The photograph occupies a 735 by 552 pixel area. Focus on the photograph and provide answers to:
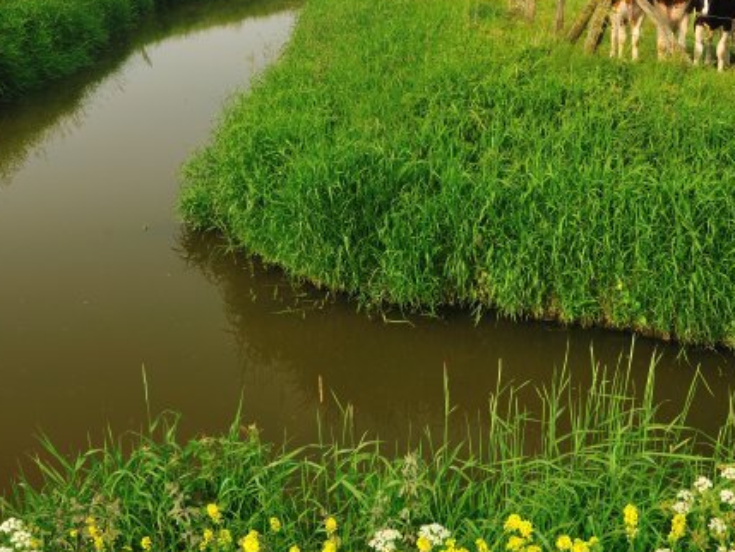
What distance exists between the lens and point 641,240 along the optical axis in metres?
5.40

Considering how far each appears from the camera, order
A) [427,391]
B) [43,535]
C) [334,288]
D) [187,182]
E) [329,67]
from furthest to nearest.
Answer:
[329,67] → [187,182] → [334,288] → [427,391] → [43,535]

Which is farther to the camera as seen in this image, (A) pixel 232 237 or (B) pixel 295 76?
(B) pixel 295 76

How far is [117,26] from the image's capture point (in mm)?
19531

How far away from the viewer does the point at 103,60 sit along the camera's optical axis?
16504 millimetres

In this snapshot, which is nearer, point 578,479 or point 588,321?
point 578,479

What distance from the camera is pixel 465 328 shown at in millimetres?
5896

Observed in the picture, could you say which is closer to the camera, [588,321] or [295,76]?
[588,321]

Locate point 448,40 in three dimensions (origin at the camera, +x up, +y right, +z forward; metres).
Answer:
(2.99, 1.03, 9.72)

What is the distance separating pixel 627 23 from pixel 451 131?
6.48m

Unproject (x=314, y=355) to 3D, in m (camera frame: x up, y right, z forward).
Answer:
(-0.57, -0.37, 5.69)

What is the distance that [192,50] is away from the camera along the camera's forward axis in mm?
17701

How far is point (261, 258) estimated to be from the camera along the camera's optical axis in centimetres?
708

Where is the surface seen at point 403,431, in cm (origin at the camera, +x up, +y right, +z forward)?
(-96, 23, 482)

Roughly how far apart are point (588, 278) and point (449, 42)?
5.02m

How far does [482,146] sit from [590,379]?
2.37 m

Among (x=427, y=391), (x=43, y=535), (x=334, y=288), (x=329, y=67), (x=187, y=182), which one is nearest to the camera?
(x=43, y=535)

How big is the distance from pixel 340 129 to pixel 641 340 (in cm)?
335

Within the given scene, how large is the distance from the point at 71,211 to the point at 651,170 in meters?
5.86

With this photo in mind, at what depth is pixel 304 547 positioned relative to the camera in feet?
10.3

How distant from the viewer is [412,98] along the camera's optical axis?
7.58 meters

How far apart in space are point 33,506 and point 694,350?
14.0 feet

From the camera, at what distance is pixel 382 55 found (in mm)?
9689
